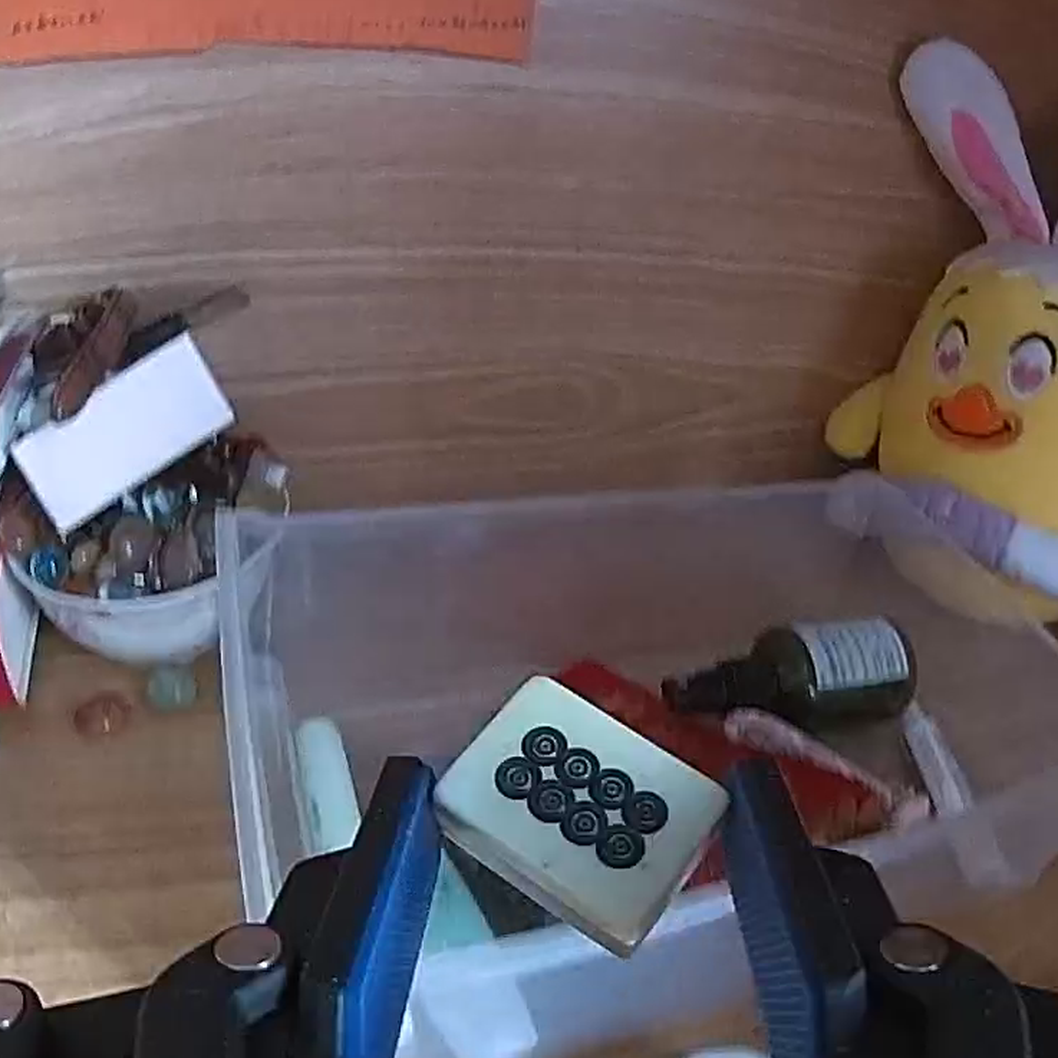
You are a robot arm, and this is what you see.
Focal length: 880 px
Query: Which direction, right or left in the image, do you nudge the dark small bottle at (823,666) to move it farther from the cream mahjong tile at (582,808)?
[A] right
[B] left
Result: [A]
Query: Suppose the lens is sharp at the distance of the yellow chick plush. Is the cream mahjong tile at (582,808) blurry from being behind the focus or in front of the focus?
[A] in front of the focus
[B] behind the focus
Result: [A]
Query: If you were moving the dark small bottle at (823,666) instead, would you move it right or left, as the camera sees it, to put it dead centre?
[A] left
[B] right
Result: [A]
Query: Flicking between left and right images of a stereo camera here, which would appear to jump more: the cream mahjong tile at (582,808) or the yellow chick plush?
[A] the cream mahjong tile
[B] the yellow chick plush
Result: [A]
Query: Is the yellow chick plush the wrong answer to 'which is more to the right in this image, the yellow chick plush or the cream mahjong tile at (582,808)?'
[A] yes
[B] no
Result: [B]
